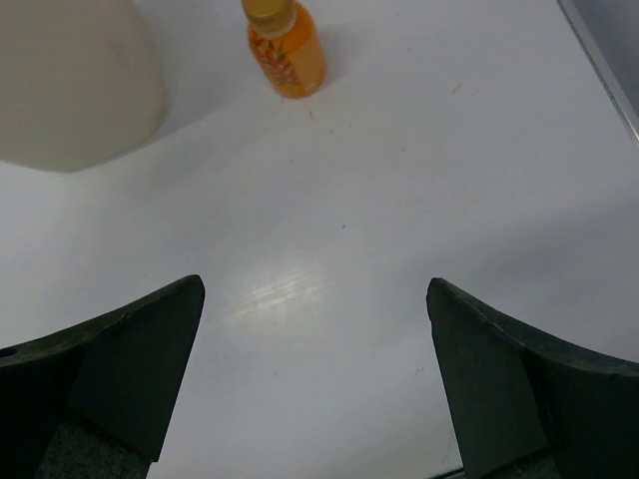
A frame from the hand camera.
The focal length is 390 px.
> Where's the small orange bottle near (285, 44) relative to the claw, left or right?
I'm going with left.
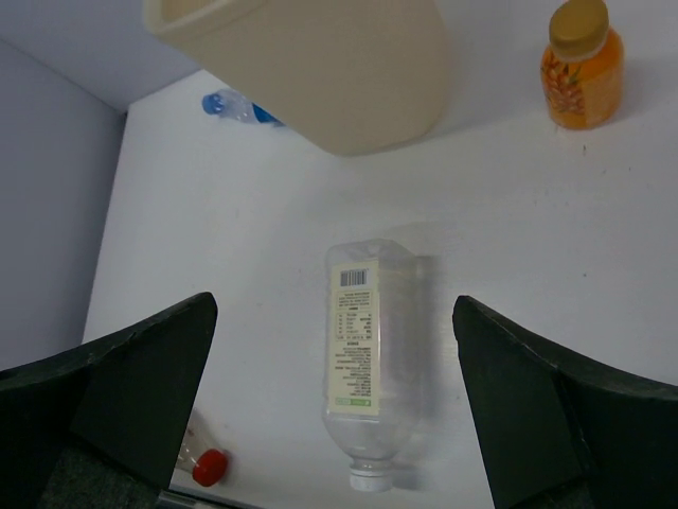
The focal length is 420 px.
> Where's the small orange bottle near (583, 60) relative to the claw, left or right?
I'm going with right.
